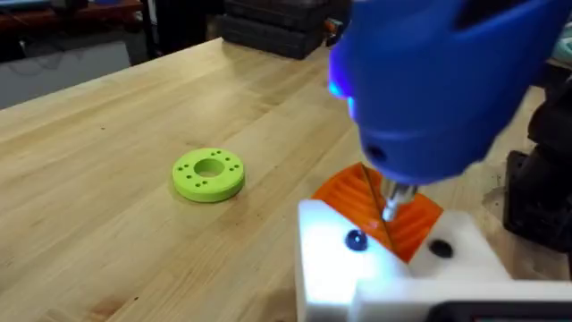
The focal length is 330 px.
Input: Report the depth value at the spot at (37, 163).
Output: 41.7 cm
Input: Is the spot at (44, 301) located more distant from the camera compared to the spot at (520, 20)? Return a boolean.
Output: True
Input: does the spot at (392, 105) sit closer to the lens than the spot at (194, 292) does
Return a boolean.
Output: True
Input: How far does the spot at (523, 58) lie from the point of view of this shot?
Output: 8.7 cm
